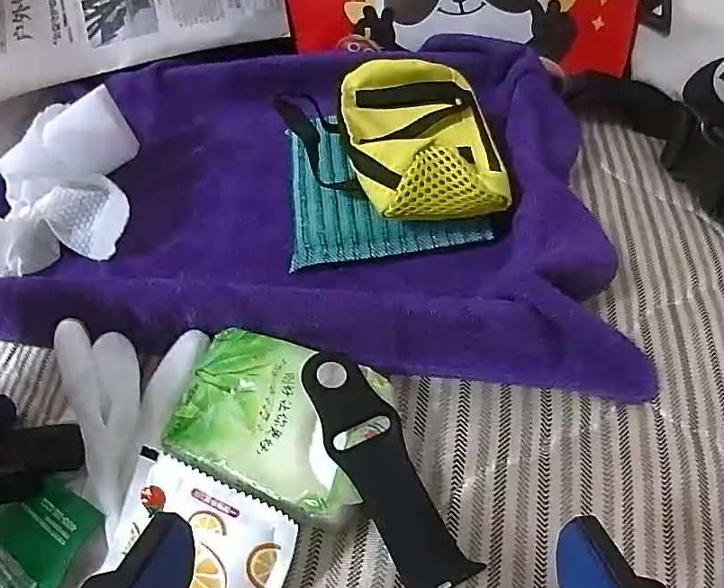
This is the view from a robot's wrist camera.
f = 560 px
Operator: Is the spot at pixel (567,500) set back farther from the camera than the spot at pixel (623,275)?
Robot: No
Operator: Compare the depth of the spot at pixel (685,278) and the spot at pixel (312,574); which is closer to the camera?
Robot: The spot at pixel (312,574)
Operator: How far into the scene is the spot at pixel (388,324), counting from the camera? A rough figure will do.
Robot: 199 millimetres
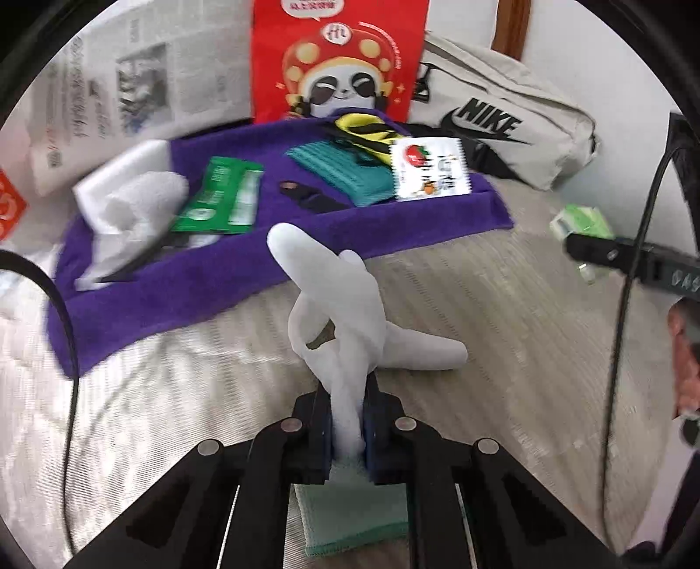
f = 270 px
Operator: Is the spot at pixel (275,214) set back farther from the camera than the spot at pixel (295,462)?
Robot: Yes
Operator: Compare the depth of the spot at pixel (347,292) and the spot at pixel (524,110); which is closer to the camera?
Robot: The spot at pixel (347,292)
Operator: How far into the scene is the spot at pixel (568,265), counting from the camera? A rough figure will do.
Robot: 217 millimetres
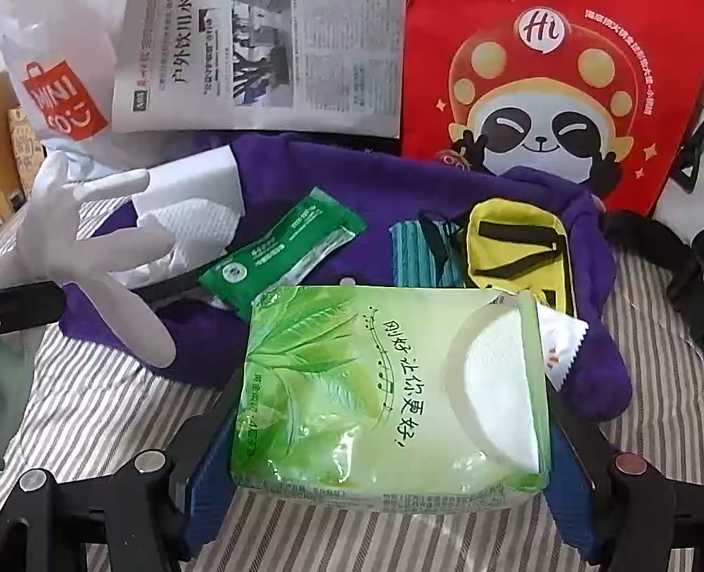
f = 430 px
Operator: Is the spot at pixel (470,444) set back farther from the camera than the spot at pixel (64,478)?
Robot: No
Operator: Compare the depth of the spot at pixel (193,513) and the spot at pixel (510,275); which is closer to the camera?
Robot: The spot at pixel (193,513)
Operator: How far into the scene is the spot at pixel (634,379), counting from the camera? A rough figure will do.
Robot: 232 millimetres
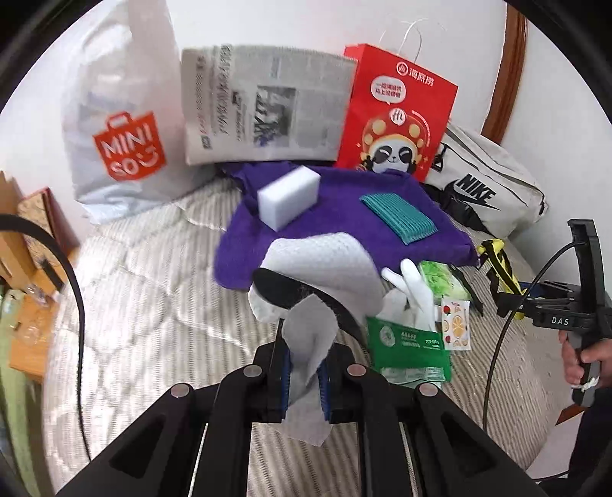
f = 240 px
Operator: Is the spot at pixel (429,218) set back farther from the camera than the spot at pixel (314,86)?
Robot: Yes
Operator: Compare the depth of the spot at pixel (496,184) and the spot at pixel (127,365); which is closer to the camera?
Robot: The spot at pixel (127,365)
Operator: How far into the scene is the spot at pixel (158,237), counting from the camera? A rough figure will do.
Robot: 269 millimetres
